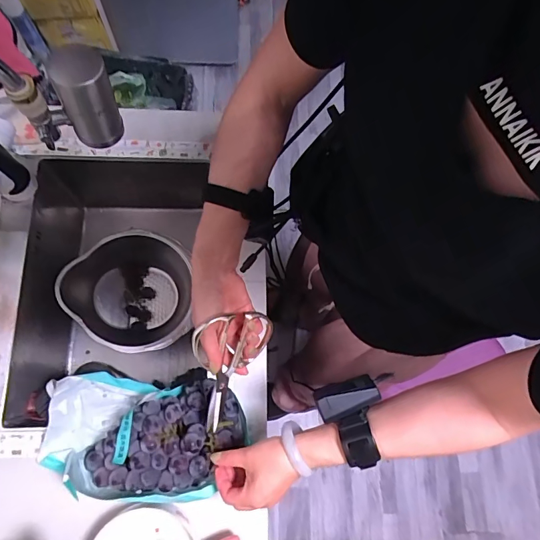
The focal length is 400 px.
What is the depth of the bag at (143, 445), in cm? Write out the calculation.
Edge pixels: (46, 431), (245, 443)
True size ~ 27.8 cm
Apparent size = sqrt((245 - 46)**2 + (443 - 431)**2) = 199 px
Depth = focal length * true size / apparent size = 400 * 27.8 / 199 = 55.9 cm
